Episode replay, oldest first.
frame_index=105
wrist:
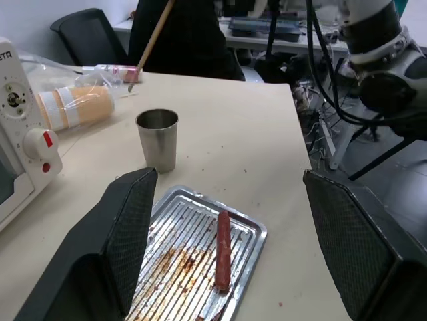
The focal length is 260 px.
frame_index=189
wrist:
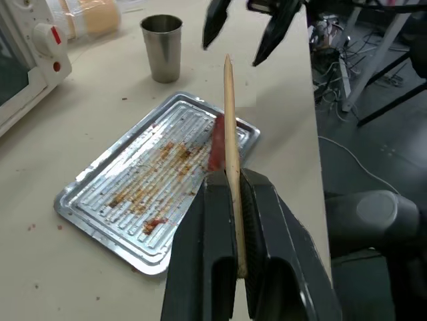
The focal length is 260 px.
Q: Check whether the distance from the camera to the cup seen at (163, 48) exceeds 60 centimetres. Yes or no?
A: no
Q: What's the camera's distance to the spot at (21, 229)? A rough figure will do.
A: 25 centimetres
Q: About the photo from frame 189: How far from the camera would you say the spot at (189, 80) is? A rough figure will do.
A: 41 centimetres
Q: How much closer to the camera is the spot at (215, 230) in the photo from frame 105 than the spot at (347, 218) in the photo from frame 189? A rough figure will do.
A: 11 centimetres
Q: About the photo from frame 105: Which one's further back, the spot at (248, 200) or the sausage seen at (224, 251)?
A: the spot at (248, 200)
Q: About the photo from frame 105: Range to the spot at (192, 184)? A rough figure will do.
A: 38 centimetres
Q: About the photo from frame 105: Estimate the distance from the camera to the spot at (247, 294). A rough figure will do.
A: 25 centimetres
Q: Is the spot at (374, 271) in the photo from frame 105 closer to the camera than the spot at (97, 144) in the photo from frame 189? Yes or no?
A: yes
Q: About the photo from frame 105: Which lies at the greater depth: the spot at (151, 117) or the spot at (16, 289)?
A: the spot at (151, 117)
